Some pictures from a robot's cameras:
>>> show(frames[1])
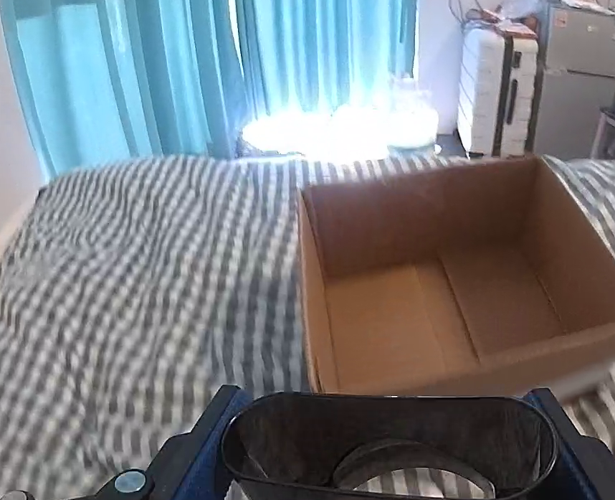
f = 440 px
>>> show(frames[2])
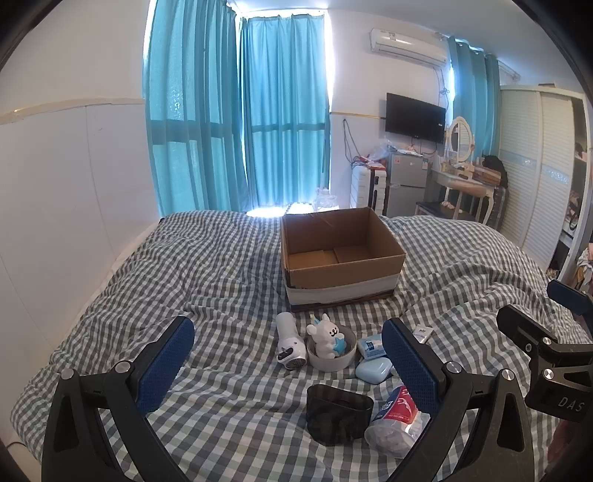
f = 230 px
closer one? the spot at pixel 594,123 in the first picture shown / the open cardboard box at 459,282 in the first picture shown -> The open cardboard box at 459,282 in the first picture shown is closer.
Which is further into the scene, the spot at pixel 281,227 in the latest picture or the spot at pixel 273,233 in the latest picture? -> The spot at pixel 273,233 in the latest picture is deeper.
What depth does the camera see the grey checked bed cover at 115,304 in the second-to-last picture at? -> The grey checked bed cover at 115,304 in the second-to-last picture sits about 429 mm away.
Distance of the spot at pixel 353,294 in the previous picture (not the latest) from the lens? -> About 408 mm from the camera.
